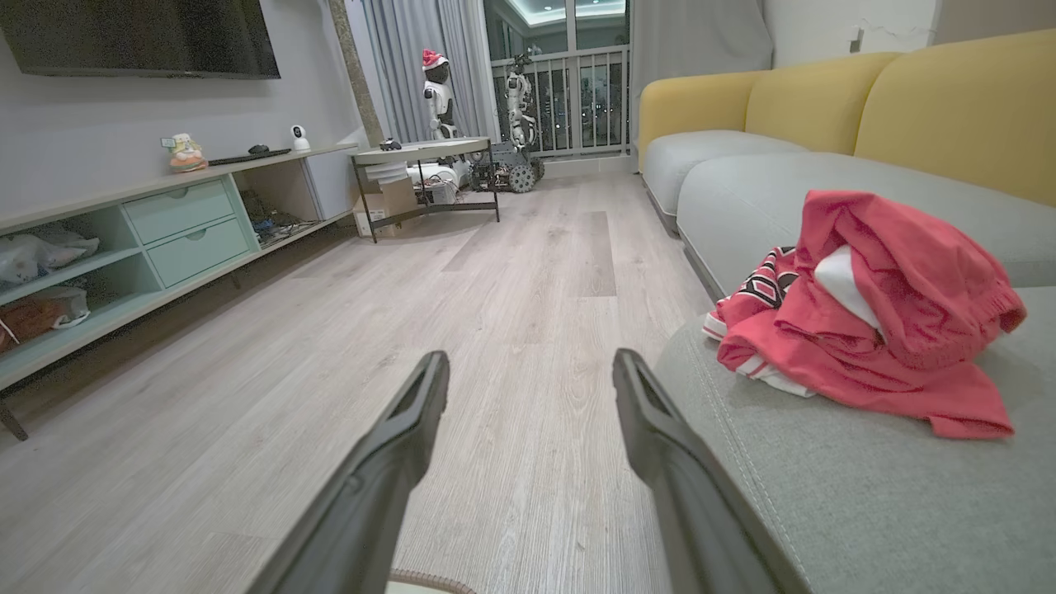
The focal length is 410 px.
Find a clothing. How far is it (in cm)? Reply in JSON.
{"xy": [896, 368], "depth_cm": 30.4}
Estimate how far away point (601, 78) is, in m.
3.73
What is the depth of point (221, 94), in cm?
203.7
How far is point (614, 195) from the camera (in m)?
2.83
